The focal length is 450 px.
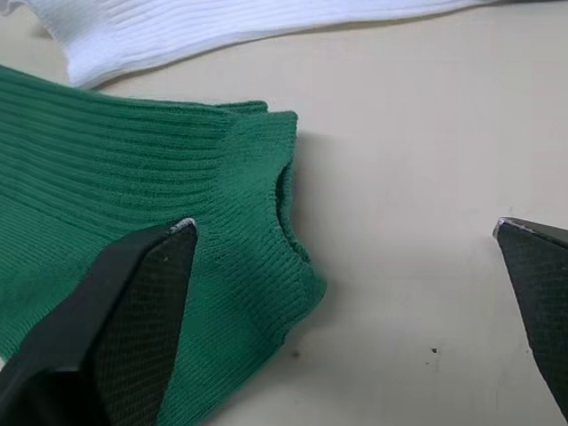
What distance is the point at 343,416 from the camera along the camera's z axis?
0.345 feet

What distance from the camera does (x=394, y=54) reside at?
0.147 m

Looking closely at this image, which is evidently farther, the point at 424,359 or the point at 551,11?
the point at 551,11

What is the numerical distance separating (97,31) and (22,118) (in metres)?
0.047

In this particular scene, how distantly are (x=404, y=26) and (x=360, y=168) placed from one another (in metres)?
0.060

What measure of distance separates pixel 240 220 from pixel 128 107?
0.176 feet

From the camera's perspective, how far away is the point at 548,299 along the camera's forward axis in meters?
0.080

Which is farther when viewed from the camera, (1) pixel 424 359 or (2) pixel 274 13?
(2) pixel 274 13

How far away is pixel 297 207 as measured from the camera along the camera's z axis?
12.8 centimetres

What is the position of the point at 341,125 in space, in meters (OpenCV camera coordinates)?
(0.018, -0.028, 0.138)

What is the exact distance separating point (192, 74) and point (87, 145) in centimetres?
4.4

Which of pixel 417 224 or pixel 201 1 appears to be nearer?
pixel 417 224

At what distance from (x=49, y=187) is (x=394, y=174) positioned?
10.7 cm

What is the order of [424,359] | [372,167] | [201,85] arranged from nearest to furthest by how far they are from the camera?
[424,359], [372,167], [201,85]

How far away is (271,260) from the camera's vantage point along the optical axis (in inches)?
4.29

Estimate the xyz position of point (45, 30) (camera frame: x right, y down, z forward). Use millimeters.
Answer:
(-98, -75, 183)

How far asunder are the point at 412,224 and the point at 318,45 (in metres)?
0.075

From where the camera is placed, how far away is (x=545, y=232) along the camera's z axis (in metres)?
0.084

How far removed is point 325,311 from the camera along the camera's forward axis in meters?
0.114

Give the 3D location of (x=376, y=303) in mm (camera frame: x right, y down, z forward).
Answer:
(24, 23, 113)

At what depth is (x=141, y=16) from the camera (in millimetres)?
170

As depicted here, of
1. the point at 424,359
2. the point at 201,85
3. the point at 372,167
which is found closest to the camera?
the point at 424,359

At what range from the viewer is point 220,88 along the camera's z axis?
0.155 metres
